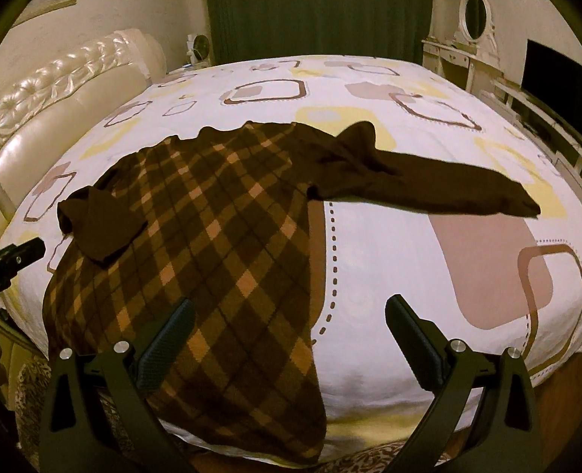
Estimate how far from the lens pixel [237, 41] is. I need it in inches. Close to 77.6 inches.
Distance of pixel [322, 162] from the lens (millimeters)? Roughly 290 millimeters.
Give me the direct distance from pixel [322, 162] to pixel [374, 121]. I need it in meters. Best guess: 0.211 meters.
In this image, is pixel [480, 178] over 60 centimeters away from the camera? No
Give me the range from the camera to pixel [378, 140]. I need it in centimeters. It's roughly 34.4 centimeters from the lens.
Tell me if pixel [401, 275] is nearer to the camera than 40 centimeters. Yes
